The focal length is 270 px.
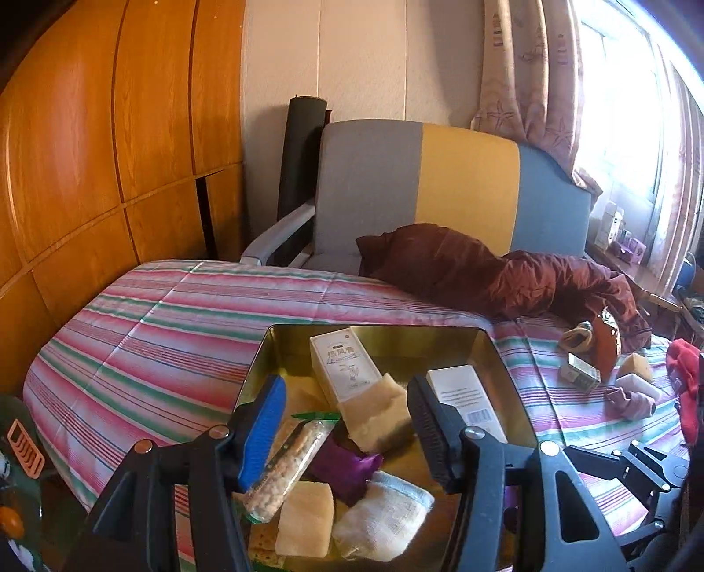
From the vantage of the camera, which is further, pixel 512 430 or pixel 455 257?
pixel 455 257

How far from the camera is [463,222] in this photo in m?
0.866

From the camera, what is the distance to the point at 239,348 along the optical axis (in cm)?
36.0

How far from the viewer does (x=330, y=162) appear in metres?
0.912

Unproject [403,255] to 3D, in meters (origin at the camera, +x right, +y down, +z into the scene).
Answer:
(0.106, -0.095, 0.483)

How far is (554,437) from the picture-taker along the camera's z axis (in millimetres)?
225

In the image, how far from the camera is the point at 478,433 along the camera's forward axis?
0.234 feet

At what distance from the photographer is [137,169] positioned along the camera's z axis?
1.971 feet

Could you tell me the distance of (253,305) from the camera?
44.2 cm

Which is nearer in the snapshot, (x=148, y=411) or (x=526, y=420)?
(x=526, y=420)

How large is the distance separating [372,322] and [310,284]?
0.150m

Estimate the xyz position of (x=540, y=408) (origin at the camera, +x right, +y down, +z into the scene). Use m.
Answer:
(0.250, 0.130, 0.264)

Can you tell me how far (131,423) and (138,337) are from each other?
0.182m

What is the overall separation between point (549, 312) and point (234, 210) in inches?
52.52

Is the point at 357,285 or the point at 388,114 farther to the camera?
the point at 388,114

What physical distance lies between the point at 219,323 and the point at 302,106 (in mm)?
988

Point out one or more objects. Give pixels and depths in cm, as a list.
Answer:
- cracker pack [286, 467]: 16.9 cm

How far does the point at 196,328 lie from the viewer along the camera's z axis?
0.391 metres
